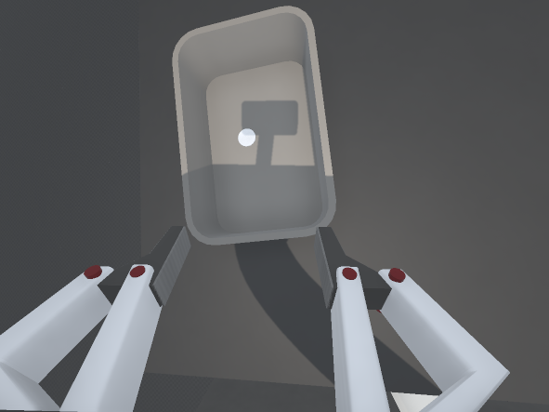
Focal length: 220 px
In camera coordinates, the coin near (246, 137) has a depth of 30 centimeters.
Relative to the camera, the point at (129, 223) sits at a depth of 129 centimeters.
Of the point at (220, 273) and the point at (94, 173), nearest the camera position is the point at (220, 273).
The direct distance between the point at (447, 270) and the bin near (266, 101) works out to 31 centimeters.
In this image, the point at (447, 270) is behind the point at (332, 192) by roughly 5 centimeters.
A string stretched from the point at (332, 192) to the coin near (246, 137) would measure 15 centimeters.
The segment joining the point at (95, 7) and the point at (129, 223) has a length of 144 centimeters.
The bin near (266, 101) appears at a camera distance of 30 centimeters.
